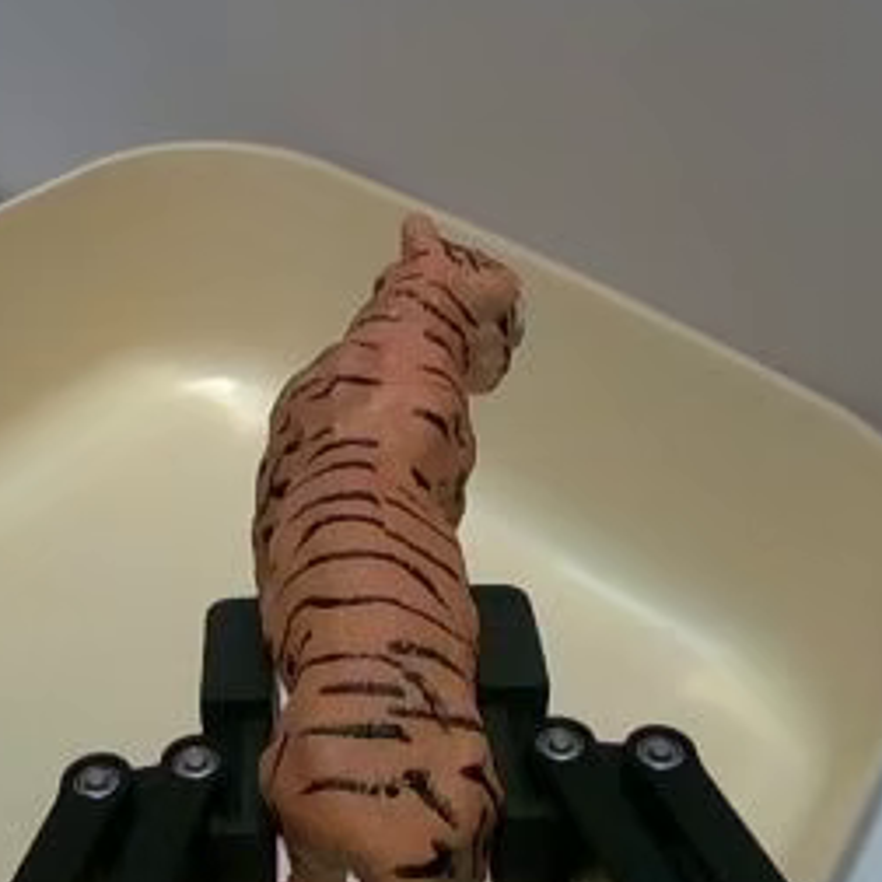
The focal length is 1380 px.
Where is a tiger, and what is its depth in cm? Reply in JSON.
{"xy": [383, 792], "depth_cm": 14.1}
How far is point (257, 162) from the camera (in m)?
0.380
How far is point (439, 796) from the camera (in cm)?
14.2
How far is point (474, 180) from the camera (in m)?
0.355
